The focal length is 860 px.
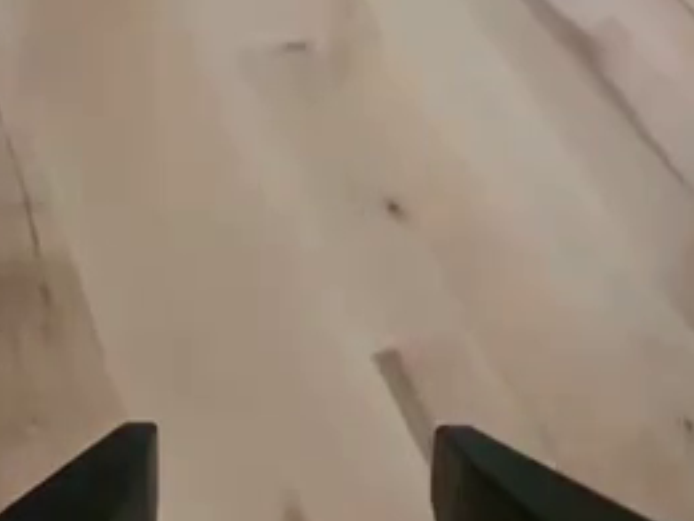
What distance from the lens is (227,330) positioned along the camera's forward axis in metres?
0.298

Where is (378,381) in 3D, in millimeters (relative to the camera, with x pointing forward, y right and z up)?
(303, 10, -43)

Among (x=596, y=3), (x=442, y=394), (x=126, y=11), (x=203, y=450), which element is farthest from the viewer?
(x=596, y=3)

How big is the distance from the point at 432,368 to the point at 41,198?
0.157m

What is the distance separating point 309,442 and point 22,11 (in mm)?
226

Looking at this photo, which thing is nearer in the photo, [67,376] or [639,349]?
[67,376]

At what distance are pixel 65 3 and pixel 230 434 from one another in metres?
0.214

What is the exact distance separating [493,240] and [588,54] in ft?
0.452

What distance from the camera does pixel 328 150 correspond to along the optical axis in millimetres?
360

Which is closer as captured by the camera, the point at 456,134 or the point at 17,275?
the point at 17,275

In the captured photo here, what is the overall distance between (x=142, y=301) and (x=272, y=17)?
0.167 m

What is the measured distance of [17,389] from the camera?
10.40 inches

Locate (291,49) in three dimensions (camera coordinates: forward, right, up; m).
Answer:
(0.390, -0.027, 0.095)

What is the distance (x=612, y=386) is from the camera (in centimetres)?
32.9

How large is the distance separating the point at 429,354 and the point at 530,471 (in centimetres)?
22.3

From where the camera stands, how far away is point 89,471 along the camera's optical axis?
0.084m

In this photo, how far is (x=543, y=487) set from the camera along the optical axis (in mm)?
88

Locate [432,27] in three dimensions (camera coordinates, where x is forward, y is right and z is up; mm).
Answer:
(423, 38, 110)

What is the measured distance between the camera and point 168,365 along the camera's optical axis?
11.19 inches

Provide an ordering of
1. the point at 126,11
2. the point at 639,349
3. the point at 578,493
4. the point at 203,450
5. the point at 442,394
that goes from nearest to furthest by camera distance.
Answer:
the point at 578,493
the point at 203,450
the point at 442,394
the point at 639,349
the point at 126,11

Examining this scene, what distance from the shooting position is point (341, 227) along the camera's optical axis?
33.8 cm

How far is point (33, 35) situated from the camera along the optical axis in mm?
355

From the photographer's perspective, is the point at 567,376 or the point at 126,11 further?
the point at 126,11
